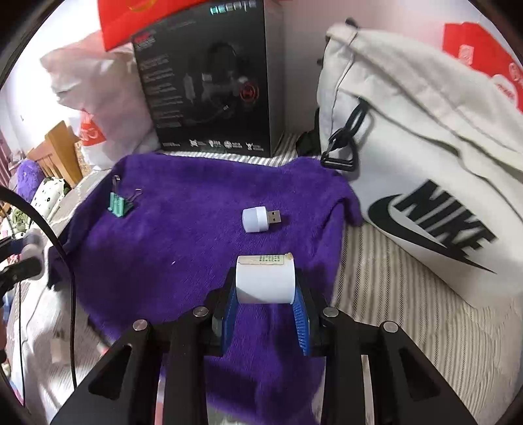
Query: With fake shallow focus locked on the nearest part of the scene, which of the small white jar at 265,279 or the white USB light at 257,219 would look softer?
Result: The white USB light.
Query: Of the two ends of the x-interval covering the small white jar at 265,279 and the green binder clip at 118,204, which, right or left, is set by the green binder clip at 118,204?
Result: Left.
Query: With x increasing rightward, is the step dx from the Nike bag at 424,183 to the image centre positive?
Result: No.
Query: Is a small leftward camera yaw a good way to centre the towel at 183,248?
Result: Yes.
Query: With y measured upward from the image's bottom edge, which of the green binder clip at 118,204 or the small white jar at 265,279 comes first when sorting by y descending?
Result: The green binder clip.
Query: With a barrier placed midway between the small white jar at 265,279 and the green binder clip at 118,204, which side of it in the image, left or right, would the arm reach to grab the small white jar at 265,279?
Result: Right.
